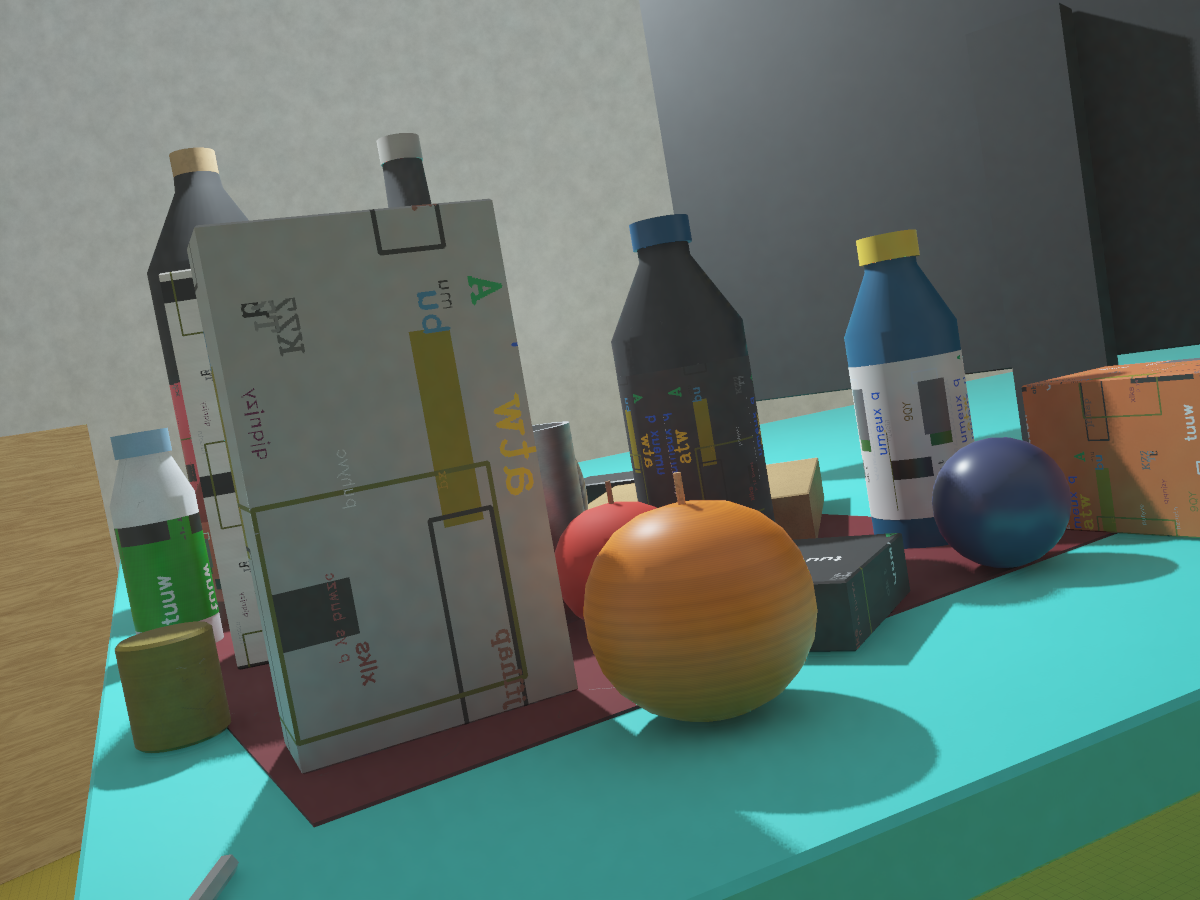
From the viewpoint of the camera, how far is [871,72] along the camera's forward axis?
70.9 centimetres

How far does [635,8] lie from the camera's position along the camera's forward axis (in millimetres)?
3731

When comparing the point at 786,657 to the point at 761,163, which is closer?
the point at 786,657

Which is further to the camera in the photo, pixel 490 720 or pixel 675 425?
pixel 675 425

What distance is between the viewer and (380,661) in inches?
13.94

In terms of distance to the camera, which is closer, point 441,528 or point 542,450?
point 441,528

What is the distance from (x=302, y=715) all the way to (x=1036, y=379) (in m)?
0.495

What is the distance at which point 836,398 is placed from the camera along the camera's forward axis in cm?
385.6

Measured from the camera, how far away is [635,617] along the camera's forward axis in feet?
1.003

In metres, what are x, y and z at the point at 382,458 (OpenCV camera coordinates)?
(-0.074, 0.003, 0.354)

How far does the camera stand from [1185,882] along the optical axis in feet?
4.111

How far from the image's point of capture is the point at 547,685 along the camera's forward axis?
14.94 inches

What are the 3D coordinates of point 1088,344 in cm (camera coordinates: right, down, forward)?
(29.2, -6.3, 62.5)

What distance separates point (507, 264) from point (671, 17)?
3.021m

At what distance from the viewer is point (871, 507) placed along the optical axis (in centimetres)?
54.6

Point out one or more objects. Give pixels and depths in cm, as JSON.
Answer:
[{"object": "ball", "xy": [1001, 502], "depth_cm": 42.9}, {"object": "cylinder", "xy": [173, 686], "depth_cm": 39.4}]

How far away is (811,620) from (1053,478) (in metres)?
0.174

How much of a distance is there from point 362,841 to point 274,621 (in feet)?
0.278
